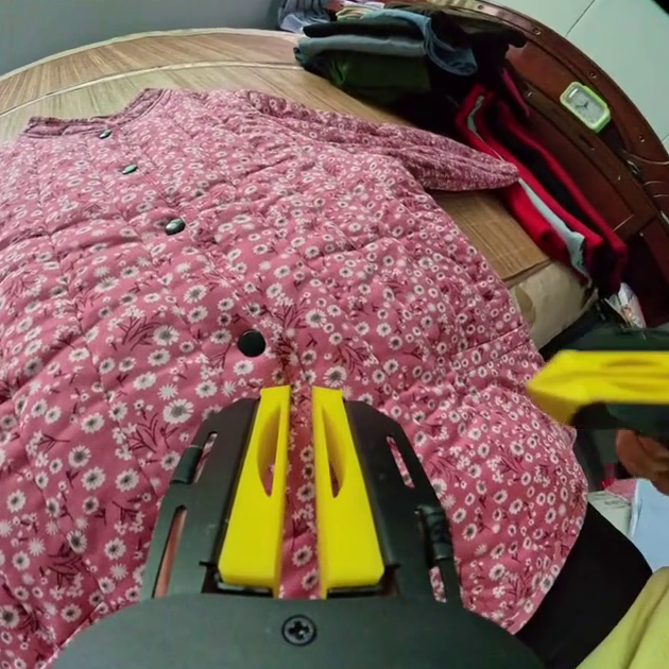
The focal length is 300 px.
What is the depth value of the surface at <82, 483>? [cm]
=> Approx. 11.0 cm.
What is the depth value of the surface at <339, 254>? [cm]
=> Approx. 27.1 cm.
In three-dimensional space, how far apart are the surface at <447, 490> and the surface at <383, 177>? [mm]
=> Approx. 354 mm.
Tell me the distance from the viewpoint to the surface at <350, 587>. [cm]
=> Approx. 5.2 cm.
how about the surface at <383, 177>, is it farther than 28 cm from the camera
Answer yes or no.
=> Yes.
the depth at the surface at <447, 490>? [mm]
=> Approx. 196 mm.
